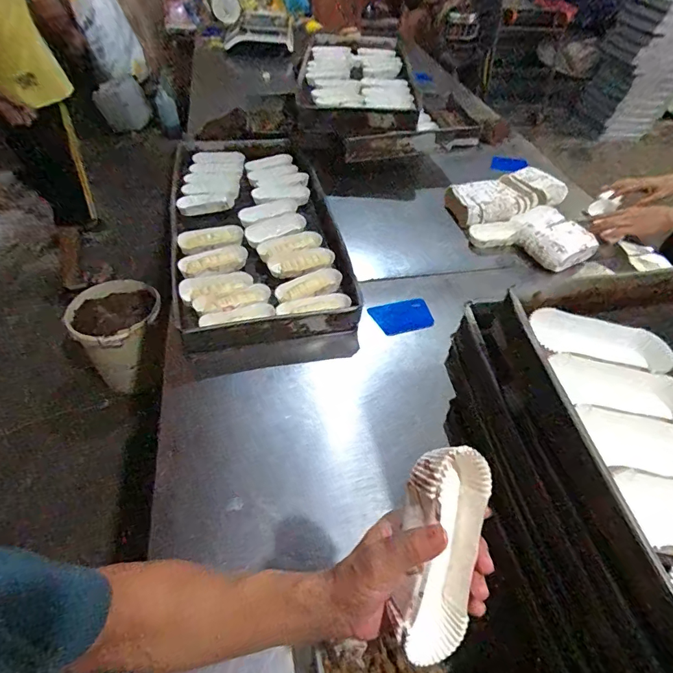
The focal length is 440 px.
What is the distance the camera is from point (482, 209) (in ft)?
3.833

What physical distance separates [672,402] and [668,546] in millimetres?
159

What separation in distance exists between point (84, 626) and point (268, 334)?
57.2 cm

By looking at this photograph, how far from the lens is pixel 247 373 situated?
845mm

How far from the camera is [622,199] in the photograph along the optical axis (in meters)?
1.296

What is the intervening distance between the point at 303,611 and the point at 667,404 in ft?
1.343

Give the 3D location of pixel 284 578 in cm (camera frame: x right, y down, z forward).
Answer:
(-4.5, 20.7, 37.2)

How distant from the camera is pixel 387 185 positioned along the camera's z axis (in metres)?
1.418

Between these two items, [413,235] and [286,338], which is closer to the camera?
[286,338]

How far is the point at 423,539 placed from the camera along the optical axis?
0.309 meters

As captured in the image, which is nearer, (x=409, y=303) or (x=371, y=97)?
(x=409, y=303)

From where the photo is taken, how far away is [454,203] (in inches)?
48.22

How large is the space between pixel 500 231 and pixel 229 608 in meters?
1.067

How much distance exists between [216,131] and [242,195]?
41.6 cm

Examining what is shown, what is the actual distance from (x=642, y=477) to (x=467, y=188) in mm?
1009

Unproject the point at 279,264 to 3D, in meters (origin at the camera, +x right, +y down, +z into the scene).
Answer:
(-0.135, -0.171, 1.039)

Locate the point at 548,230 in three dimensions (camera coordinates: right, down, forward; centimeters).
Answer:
(54.6, -27.3, 112.0)

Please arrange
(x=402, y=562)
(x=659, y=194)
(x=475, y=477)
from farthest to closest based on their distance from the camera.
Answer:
1. (x=659, y=194)
2. (x=475, y=477)
3. (x=402, y=562)

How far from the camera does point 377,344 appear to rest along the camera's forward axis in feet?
2.990

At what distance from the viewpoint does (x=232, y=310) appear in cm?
92.8

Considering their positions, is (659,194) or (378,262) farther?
(659,194)

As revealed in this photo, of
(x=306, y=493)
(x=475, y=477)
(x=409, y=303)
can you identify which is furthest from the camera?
(x=409, y=303)

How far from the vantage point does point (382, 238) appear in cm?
121.2
